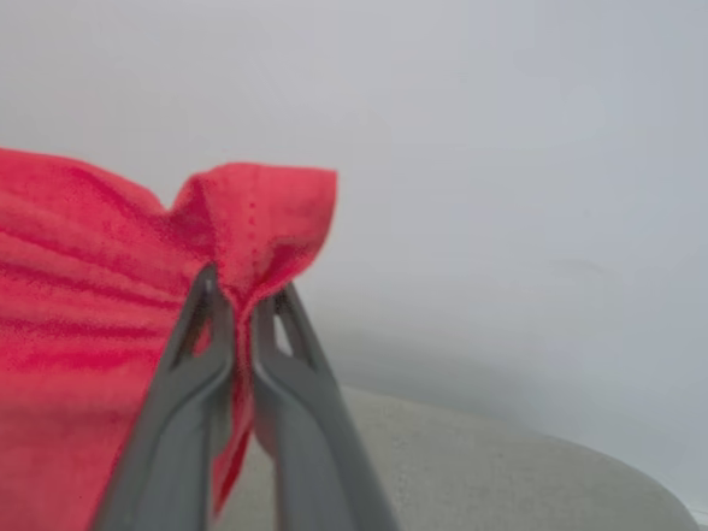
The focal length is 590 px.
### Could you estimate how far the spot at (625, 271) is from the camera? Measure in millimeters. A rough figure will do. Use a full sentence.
Relative to the camera, the spot at (625, 271) sits at a depth of 541 mm.

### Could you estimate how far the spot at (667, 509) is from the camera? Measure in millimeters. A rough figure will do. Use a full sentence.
Relative to the camera, the spot at (667, 509) sits at a depth of 506 mm.

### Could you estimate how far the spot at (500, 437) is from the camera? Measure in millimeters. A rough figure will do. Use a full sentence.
Relative to the camera, the spot at (500, 437) sits at a depth of 494 mm.

